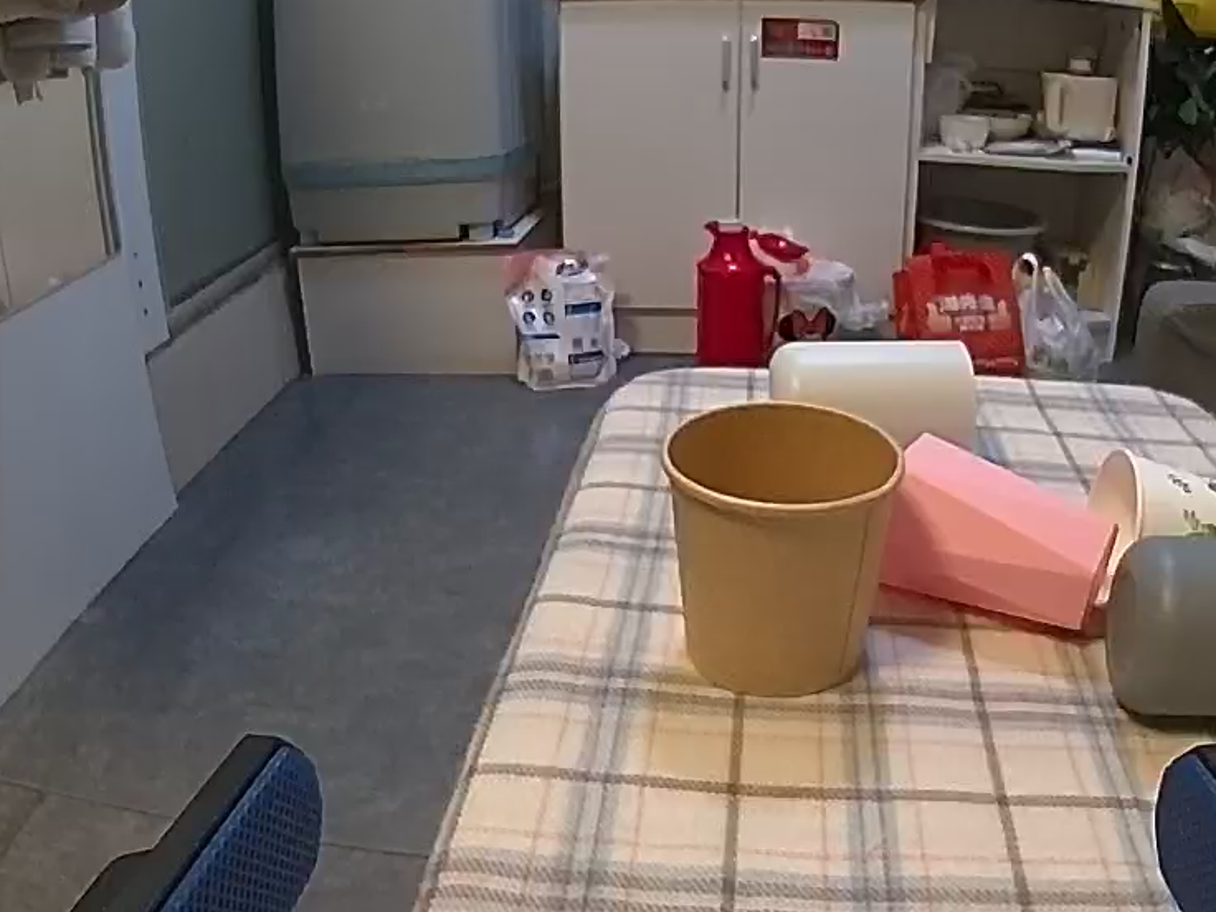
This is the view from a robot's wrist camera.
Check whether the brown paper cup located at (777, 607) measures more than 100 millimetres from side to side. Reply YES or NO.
NO
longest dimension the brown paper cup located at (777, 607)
116 millimetres
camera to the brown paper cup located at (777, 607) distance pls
358 millimetres
